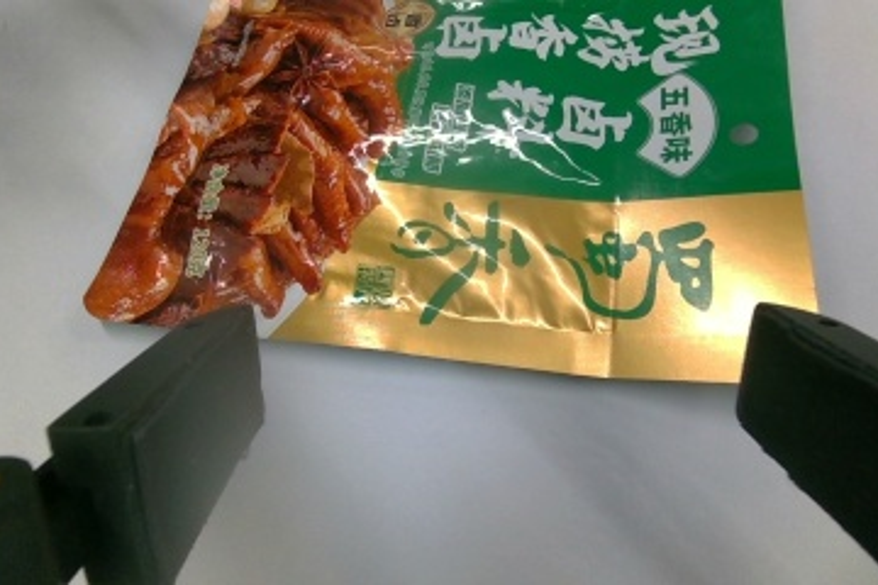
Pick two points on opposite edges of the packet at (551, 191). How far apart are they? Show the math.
Real size ≈ 22.5 cm
Edges: (140, 191), (801, 191)
Size in pixels = 801 - 140 = 661 px
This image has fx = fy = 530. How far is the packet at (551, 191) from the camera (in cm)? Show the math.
Depth = focal length × real size / size in pixels = 530 × 22.5 / 661 = 18.0 cm
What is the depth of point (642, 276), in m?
0.159
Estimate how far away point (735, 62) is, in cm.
17.6
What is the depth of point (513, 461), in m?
0.150
